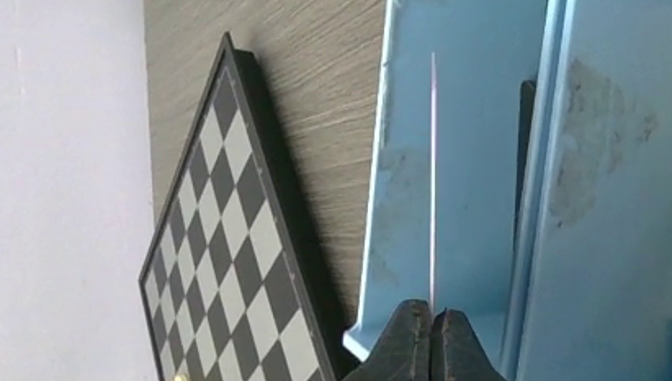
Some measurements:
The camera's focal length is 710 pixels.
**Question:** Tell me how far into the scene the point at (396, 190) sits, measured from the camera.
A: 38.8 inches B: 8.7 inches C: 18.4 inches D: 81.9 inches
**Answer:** B

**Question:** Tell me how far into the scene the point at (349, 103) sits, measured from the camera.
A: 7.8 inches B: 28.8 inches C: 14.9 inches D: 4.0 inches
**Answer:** C

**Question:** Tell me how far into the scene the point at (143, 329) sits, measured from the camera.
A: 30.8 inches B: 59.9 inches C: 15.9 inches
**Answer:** A

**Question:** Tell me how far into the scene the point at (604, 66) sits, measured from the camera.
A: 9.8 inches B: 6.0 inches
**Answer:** B

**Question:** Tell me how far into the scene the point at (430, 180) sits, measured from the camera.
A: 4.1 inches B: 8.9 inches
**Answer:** B

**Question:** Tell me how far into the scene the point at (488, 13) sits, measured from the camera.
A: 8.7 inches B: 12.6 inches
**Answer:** A

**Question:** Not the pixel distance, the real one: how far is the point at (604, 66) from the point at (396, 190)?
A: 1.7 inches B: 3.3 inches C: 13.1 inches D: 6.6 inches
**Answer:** B

